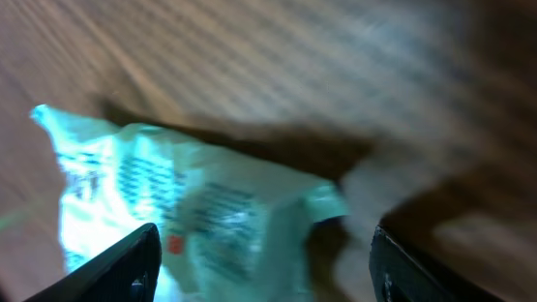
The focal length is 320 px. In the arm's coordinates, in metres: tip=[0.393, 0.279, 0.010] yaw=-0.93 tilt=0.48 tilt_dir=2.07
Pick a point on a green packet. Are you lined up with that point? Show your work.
Green packet: at (233, 206)
Spot straight below the gripper: (263, 241)
Error right in the image ≈ -0.008 m
Error up in the image ≈ 0.012 m
Image right, in the arm's axes = (cos(yaw), sin(yaw)) = (cos(-0.93), sin(-0.93)) = (0.598, -0.802)
Image up, in the arm's axes = (-sin(yaw), cos(yaw)) = (0.802, 0.598)
Move = error right × image right + error up × image up = -0.008 × (0.598, -0.802) + 0.012 × (0.802, 0.598) = (0.005, 0.014) m
New position = tip + move = (0.393, 0.279) + (0.005, 0.014) = (0.398, 0.293) m
Length of the move = √(0.005² + 0.014²) = 0.015 m
Lined up (within 0.02 m)? 0.015 < 0.02, so yes
